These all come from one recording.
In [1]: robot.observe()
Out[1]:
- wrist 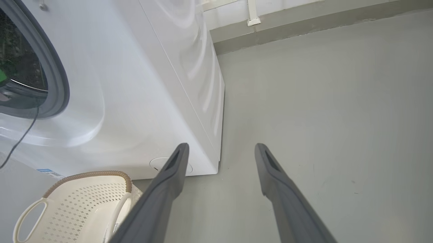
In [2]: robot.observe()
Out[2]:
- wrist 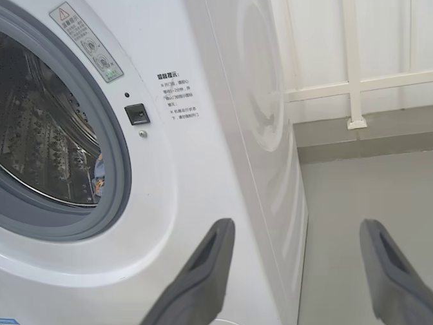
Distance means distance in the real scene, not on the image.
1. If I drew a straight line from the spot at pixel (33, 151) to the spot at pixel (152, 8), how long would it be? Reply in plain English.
Best guess: 0.438 meters.
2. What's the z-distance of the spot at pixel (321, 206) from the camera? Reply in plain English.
About 0.836 meters from the camera.
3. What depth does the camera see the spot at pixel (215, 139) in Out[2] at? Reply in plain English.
I'd estimate 0.336 meters.
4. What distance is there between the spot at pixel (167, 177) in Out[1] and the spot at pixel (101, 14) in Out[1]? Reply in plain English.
I'd say 0.190 meters.
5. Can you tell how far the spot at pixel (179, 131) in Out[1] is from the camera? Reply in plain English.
0.306 meters.
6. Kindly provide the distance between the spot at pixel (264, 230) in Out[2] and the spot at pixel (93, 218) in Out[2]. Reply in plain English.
Looks like 0.234 meters.
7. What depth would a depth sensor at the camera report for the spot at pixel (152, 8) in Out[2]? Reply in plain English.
Roughly 0.291 meters from the viewpoint.
